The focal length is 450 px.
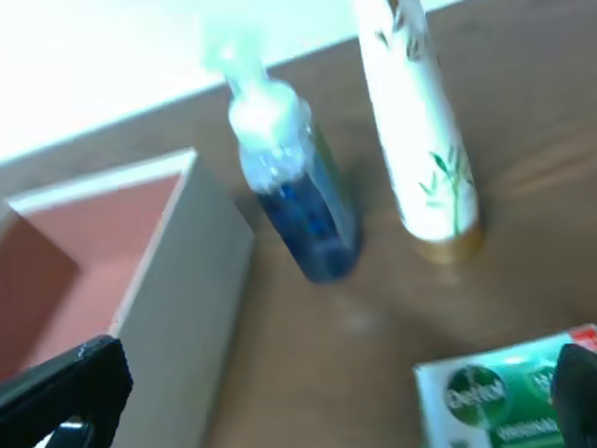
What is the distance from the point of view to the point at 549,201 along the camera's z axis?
280 millimetres

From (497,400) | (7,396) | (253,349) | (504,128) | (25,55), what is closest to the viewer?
(7,396)

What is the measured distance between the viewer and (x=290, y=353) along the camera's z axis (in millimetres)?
285

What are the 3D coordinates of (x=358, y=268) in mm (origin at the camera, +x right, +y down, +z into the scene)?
(42, 31, 308)

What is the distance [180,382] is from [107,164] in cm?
41.9

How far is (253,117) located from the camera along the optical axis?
0.24m

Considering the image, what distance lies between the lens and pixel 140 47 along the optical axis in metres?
0.62

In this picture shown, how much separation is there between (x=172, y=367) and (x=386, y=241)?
160 millimetres

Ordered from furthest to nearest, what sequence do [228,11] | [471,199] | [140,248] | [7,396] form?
[228,11] → [140,248] → [471,199] → [7,396]

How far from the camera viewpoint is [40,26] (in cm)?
61.4

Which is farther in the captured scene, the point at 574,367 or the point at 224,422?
the point at 224,422

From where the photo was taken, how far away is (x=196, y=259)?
29.3 cm

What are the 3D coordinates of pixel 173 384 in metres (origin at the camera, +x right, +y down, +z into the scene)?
(-0.068, 0.088, 0.252)

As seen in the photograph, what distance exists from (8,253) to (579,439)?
1.365 ft

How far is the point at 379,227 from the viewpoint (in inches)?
12.86

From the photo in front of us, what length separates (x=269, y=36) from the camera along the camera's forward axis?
1.951 feet

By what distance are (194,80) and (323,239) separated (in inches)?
17.87

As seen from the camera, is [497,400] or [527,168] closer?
[497,400]

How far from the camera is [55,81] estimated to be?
26.32 inches

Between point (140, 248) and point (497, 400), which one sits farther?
point (140, 248)

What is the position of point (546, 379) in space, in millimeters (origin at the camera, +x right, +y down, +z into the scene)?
(108, 68, 186)

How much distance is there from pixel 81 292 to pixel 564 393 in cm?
41.6

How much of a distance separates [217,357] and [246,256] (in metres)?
0.09
